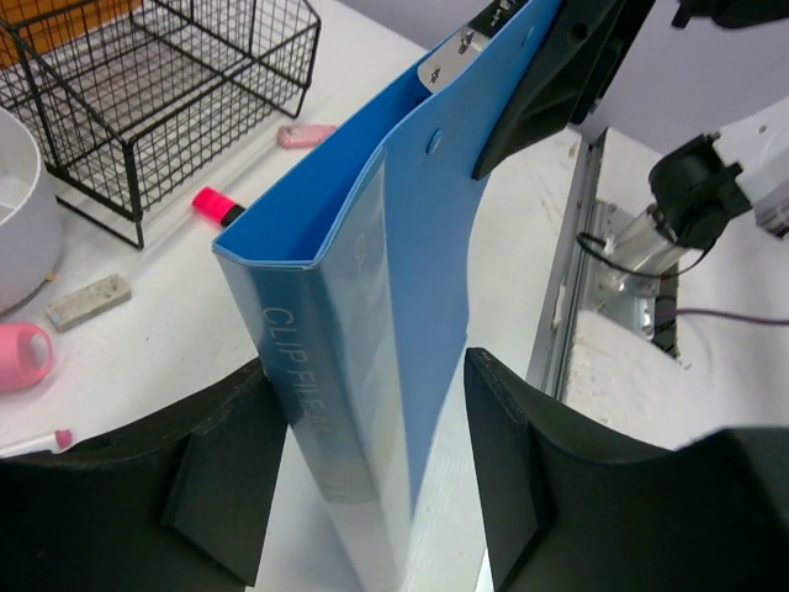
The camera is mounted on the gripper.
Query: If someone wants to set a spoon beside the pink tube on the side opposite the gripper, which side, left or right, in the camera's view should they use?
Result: left
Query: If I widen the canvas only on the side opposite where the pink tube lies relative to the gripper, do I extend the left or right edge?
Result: right
